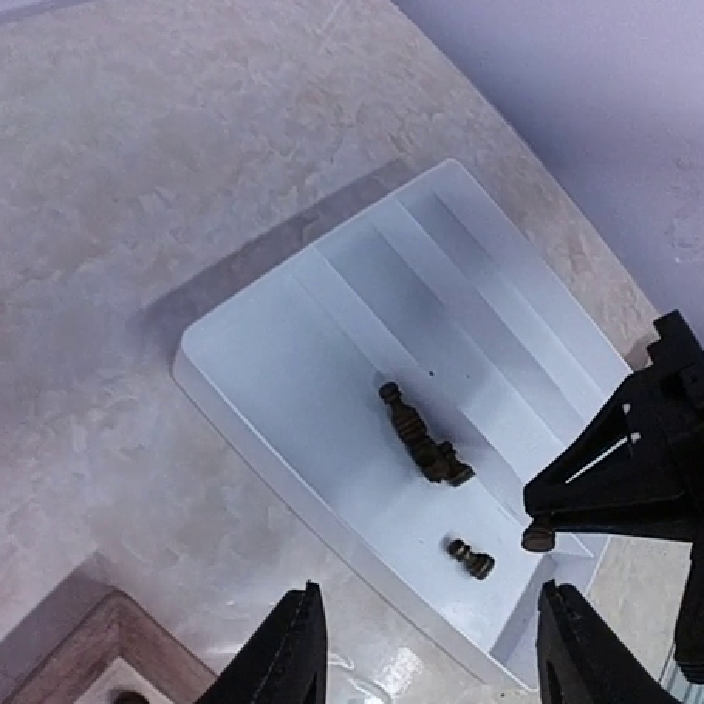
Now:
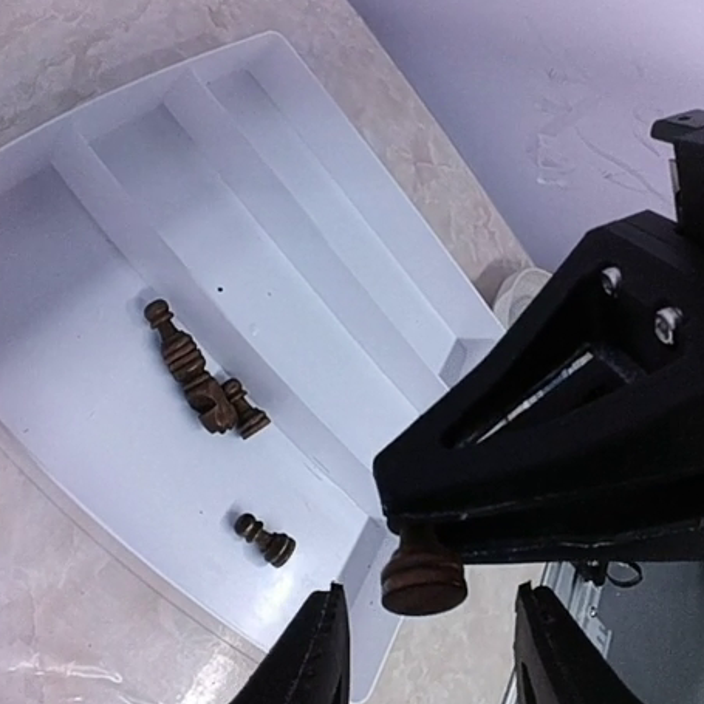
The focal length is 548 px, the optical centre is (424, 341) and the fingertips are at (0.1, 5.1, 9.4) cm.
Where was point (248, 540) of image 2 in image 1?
[458, 560]
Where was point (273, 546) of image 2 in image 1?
[477, 564]
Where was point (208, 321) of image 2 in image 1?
[427, 398]
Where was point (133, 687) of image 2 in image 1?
[361, 672]
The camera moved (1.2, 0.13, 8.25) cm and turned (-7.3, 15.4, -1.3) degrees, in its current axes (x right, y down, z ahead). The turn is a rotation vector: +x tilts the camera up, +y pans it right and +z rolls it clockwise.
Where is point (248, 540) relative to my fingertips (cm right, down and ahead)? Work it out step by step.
Match in image 1: (458, 560)
Lens distortion: too large to triangulate
Estimated depth ≈ 22.1 cm
Right of the camera ≈ -7.7 cm
Down from the camera ≈ 8.7 cm
Offset = (right, down, depth) - fingertips = (-7.7, 8.7, 22.1) - (0.1, 5.1, 9.4) = (-7.8, 3.6, 12.7) cm
If I closed now, would that point be between the fingertips? no
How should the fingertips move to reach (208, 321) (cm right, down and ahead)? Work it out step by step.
Match in image 1: (427, 398)
Lens distortion: too large to triangulate
Estimated depth ≈ 22.6 cm
Right of the camera ≈ -9.4 cm
Down from the camera ≈ -0.9 cm
Offset = (right, down, depth) - fingertips = (-9.4, -0.9, 22.6) - (0.1, 5.1, 9.4) = (-9.5, -6.0, 13.2) cm
If I closed now, would that point be between the fingertips? no
